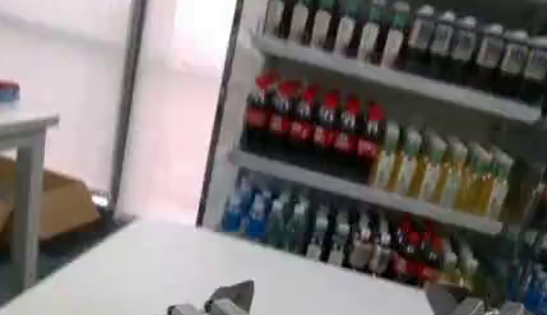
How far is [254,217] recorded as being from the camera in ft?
4.478

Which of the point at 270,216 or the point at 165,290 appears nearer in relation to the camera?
the point at 165,290

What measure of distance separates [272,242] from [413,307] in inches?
35.17

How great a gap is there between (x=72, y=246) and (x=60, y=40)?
0.965 m

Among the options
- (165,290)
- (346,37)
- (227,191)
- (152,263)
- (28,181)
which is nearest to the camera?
(165,290)

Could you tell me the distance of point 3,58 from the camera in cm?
218.8

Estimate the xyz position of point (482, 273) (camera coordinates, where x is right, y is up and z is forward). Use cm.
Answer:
(68.7, -38.0, 129.5)

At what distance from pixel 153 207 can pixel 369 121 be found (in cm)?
131.7

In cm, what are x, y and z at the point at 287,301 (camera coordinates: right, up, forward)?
(1.6, -16.4, 47.1)

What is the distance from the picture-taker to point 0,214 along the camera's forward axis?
179.4cm

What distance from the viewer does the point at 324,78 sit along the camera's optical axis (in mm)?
1584

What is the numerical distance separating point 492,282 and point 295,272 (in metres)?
0.985

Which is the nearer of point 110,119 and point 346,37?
point 346,37

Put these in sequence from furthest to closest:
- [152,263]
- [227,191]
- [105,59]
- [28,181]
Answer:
[105,59] > [227,191] > [28,181] > [152,263]

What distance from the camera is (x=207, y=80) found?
1999 millimetres

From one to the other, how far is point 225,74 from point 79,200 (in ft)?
4.124

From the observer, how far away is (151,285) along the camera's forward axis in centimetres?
45.2

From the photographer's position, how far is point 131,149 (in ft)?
7.026

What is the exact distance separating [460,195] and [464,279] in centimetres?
28.3

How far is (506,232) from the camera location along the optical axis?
1.206 meters

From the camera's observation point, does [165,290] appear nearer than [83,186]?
Yes

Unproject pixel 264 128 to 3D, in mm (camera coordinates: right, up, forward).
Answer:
(-24, 90, 1346)

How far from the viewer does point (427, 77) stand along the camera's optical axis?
1264 mm
